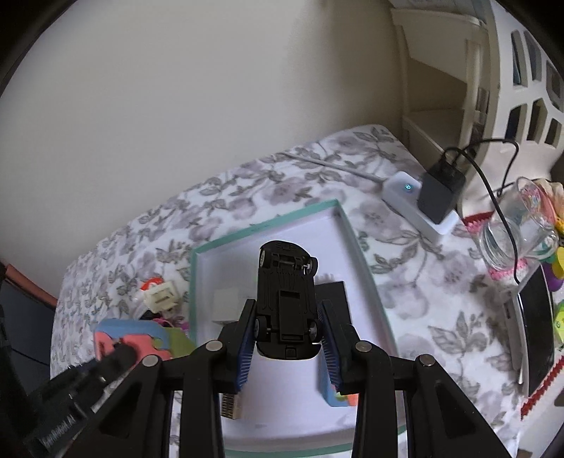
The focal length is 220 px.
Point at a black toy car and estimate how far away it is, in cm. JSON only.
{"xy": [286, 323], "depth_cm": 10.6}
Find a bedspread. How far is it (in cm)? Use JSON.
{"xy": [437, 291], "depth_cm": 20.9}
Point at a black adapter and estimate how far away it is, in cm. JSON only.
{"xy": [443, 181], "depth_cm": 17.3}
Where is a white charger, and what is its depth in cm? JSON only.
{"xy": [400, 190], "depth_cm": 26.3}
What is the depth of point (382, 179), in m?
0.308
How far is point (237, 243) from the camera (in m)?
0.320
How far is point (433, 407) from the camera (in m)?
0.042
